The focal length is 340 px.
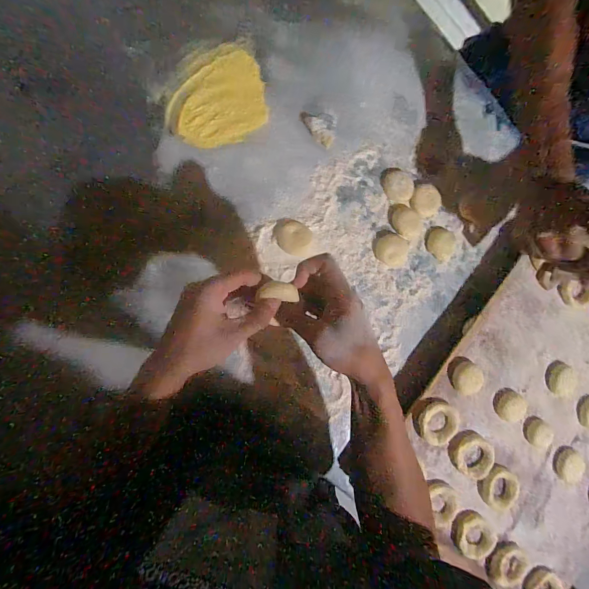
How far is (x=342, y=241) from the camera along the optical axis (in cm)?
51.0

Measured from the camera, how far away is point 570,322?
0.562 meters

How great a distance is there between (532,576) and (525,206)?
0.599 meters

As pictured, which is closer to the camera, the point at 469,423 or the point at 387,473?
the point at 387,473

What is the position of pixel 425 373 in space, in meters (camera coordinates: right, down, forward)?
(0.206, 0.123, 0.529)

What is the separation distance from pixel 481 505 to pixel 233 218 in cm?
57.7

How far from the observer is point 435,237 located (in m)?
0.550

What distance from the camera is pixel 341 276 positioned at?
13.25 inches

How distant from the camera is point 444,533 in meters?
0.513

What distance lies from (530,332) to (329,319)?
1.344ft

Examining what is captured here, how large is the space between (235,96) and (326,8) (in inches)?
7.57

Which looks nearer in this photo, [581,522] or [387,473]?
[387,473]

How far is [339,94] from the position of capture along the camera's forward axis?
1.685 feet

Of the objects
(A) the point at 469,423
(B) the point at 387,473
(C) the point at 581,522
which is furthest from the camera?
(C) the point at 581,522

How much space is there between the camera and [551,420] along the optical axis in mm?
557

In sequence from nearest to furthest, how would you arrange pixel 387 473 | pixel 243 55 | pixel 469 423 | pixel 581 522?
pixel 387 473 < pixel 243 55 < pixel 469 423 < pixel 581 522

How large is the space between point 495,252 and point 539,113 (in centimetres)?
21.0

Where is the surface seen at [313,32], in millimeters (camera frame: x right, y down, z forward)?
(28, -385, 492)

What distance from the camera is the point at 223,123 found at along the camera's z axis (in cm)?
47.4

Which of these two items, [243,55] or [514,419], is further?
[514,419]

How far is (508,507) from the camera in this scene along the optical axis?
1.764 feet

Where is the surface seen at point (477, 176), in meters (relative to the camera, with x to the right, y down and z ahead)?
(0.305, -0.196, 0.553)

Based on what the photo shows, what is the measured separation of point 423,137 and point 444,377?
0.386m
